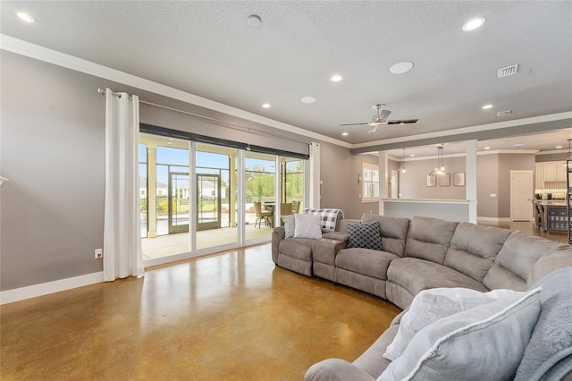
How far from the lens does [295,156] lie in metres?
6.31

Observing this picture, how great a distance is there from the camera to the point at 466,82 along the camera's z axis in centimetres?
355

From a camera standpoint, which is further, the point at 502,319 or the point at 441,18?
the point at 441,18

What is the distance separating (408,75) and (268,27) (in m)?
2.17

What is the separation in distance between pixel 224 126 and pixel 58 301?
355cm

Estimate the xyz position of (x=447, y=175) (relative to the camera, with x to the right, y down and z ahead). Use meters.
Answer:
(6.72, -0.61, 9.74)

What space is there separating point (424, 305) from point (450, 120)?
5.83 meters

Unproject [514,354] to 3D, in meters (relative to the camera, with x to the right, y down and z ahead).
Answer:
(0.62, 0.45, 0.64)

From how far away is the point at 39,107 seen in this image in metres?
2.82

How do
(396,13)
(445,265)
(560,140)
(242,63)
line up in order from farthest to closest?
(560,140), (242,63), (445,265), (396,13)

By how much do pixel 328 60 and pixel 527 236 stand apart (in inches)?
107

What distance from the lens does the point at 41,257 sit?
2.83m

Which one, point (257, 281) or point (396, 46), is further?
point (257, 281)

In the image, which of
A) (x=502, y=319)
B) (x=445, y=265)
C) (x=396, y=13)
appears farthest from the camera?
(x=445, y=265)

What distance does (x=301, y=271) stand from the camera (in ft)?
11.5

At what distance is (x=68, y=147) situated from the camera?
3.00 meters

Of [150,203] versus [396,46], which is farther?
[150,203]

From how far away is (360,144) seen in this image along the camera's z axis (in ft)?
26.0

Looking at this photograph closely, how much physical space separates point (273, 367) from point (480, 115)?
6.22 meters

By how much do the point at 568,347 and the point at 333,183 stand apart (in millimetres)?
6930

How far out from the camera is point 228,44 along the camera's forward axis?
2646mm

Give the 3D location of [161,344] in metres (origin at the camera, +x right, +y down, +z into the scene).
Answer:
(-1.04, 1.29, 1.96)

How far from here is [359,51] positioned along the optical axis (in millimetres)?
2764
